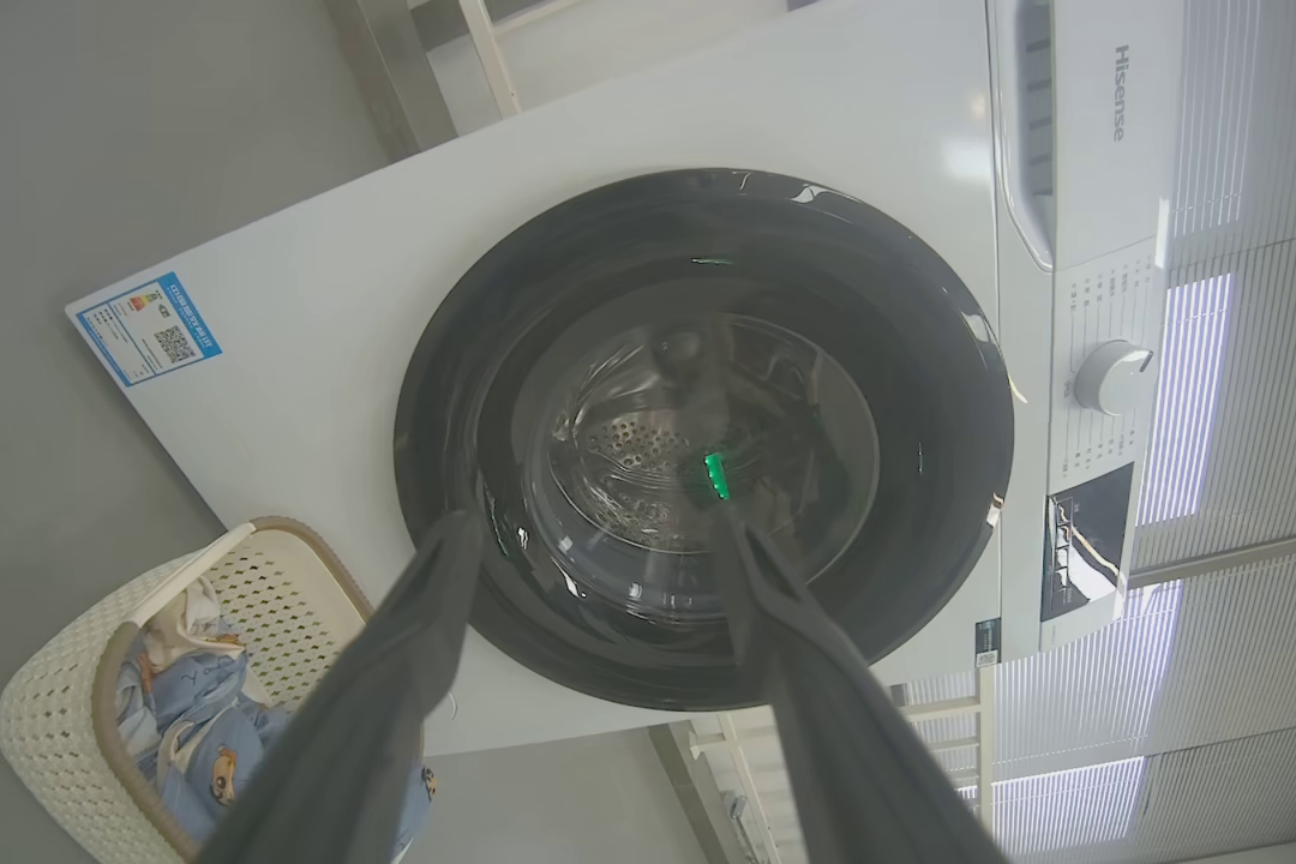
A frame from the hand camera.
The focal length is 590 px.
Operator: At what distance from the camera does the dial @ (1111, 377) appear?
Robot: 0.434 meters
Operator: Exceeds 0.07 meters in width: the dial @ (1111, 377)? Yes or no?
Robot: No
